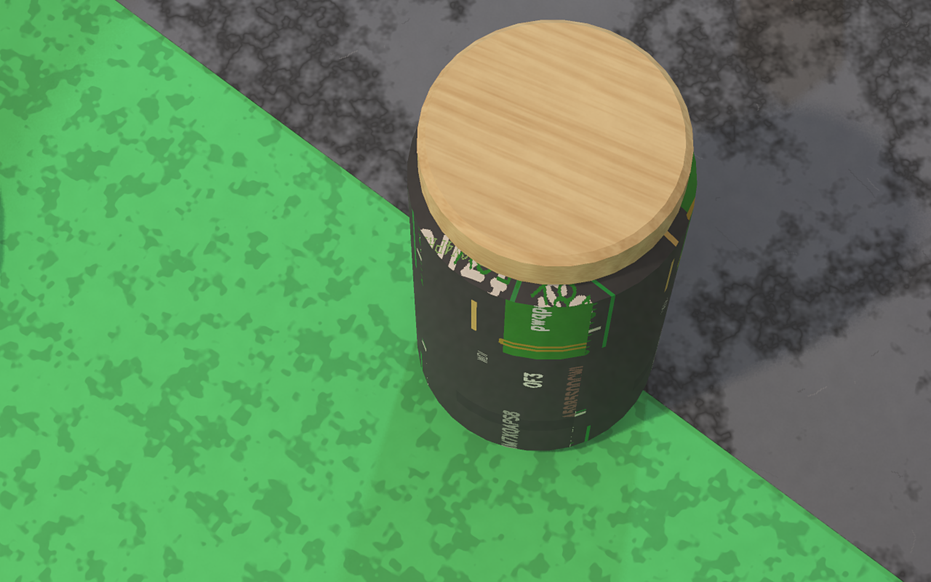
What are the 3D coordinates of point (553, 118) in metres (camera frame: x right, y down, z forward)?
(0.021, -0.041, 0.460)

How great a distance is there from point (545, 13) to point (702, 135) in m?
0.067

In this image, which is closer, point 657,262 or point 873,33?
point 657,262

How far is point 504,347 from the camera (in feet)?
1.619

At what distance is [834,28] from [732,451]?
5.96 inches

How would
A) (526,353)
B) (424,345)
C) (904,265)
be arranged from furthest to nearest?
(904,265)
(424,345)
(526,353)

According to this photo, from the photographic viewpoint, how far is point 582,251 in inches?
17.59

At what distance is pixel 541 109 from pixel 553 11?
0.583 feet

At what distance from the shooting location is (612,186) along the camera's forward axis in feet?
1.487

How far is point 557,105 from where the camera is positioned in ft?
1.514

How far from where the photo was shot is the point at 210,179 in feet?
1.998

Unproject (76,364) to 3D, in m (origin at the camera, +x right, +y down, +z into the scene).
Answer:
(-0.119, 0.023, 0.585)

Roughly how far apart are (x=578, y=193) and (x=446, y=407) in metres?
0.134

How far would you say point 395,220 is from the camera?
0.603 metres

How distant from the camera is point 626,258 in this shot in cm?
45.5

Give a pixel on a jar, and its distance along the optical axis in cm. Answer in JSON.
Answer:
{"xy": [546, 230], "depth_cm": 44.9}

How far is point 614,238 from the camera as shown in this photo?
17.64 inches

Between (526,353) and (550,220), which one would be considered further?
(526,353)
